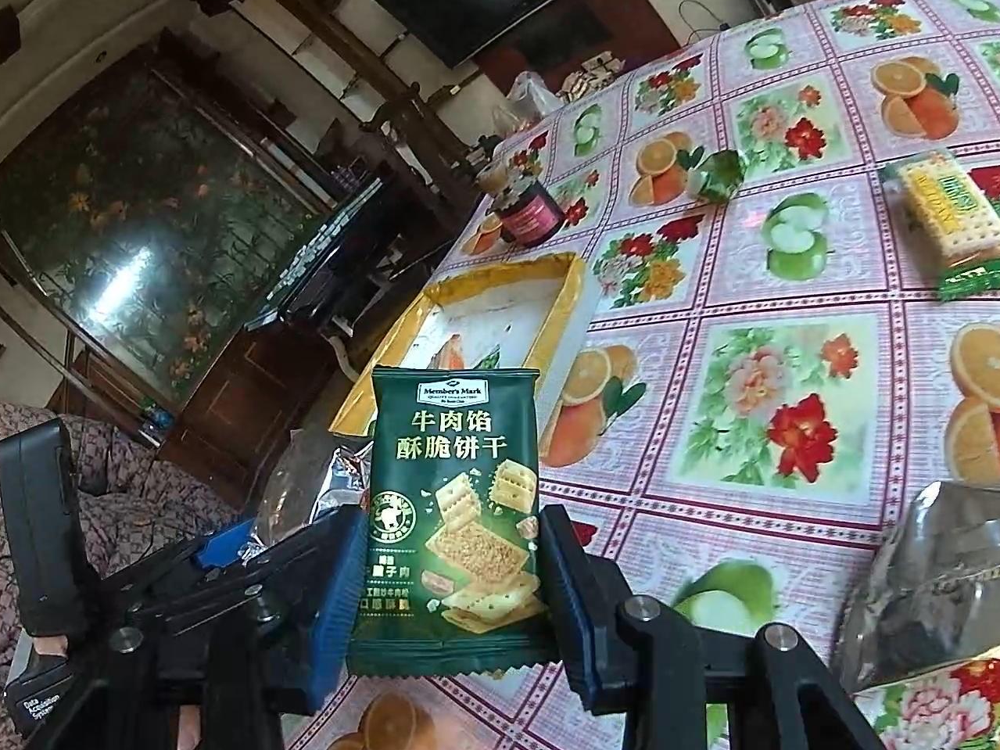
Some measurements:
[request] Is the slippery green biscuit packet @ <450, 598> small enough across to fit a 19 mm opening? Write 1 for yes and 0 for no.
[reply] 0
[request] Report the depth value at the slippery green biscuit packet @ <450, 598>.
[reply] 102 mm.
